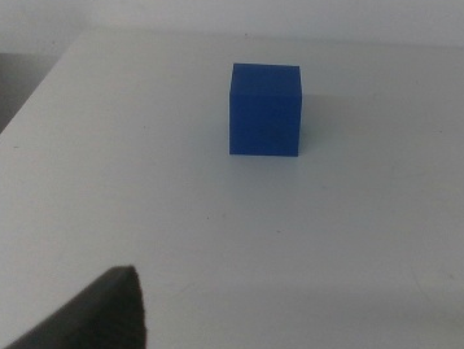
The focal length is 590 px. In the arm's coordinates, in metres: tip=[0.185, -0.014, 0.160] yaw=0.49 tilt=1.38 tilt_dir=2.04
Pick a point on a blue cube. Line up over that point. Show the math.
Blue cube: at (265, 91)
Spot straight below the gripper: below the image
Error right in the image ≈ -0.023 m
Error up in the image ≈ 0.288 m
Image right, in the arm's axes = (cos(yaw), sin(yaw)) = (cos(0.49), sin(0.49)) = (0.882, 0.471)
Image up, in the arm's axes = (-sin(yaw), cos(yaw)) = (-0.471, 0.882)
Move = error right × image right + error up × image up = -0.023 × (0.882, 0.471) + 0.288 × (-0.471, 0.882) = (-0.156, 0.243) m
New position = tip + move = (0.185, -0.014) + (-0.156, 0.243) = (0.029, 0.229) m
Length of the move = √((-0.156)² + 0.243²) = 0.289 m
Lined up already (within 0.02 m)? 0.289 ≥ 0.02, so no
